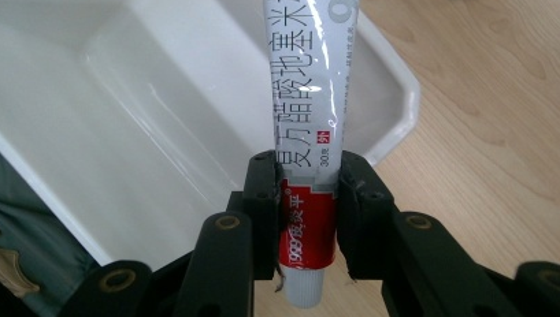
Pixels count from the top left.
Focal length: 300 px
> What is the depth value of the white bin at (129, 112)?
It's about 0.275 metres away.
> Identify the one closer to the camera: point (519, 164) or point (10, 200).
Should be point (519, 164).
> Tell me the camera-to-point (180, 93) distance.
Maybe 0.270 metres.
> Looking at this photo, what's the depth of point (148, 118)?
It's roughly 0.275 metres from the lens.
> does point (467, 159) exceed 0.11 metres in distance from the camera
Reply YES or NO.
YES
